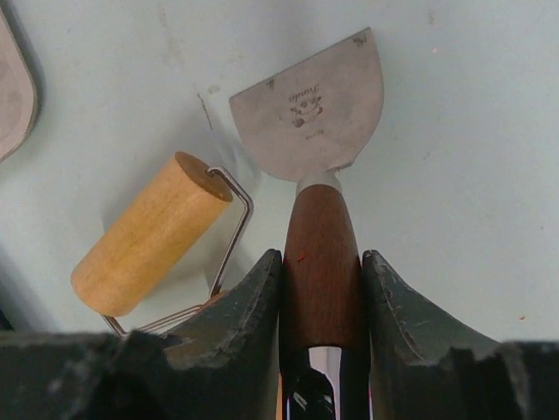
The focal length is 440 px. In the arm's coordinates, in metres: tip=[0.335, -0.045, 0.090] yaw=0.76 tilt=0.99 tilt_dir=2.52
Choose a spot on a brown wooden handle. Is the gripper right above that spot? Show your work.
Brown wooden handle: at (323, 314)
Going straight down, the gripper lands at: (323, 260)
Offset right in the picture: about 0.012 m
Offset up in the picture: about -0.011 m
Picture right, in the arm's axes = (cos(yaw), sin(yaw)) = (cos(0.76), sin(0.76)) = (0.725, 0.689)
Picture up, in the arm's axes = (-sin(yaw), cos(yaw)) = (-0.689, 0.725)
Move = offset right * picture right + offset up * picture up = 0.012 * (0.725, 0.689) + (-0.011) * (-0.689, 0.725) = (0.016, 0.000) m
Target = tip + move = (0.335, -0.045) + (0.016, 0.000) = (0.351, -0.045) m
Distance to move = sqrt(0.016^2 + 0.000^2) = 0.016 m
Lined up (within 0.02 m)? 0.016 < 0.02, so yes
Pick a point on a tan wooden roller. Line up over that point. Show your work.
Tan wooden roller: at (179, 204)
Going straight down, the gripper lands at: (323, 260)
Offset right in the picture: about -0.091 m
Offset up in the picture: about 0.027 m
Picture right, in the arm's axes = (cos(yaw), sin(yaw)) = (cos(0.76), sin(0.76)) = (0.725, 0.689)
Picture up, in the arm's axes = (-sin(yaw), cos(yaw)) = (-0.689, 0.725)
Move = offset right * picture right + offset up * picture up = -0.091 * (0.725, 0.689) + 0.027 * (-0.689, 0.725) = (-0.085, -0.043) m
Target = tip + move = (0.335, -0.045) + (-0.085, -0.043) = (0.250, -0.088) m
Distance to move = sqrt((-0.085)^2 + (-0.043)^2) = 0.095 m
Already lined up (within 0.02 m)? 0.095 >= 0.02, so no
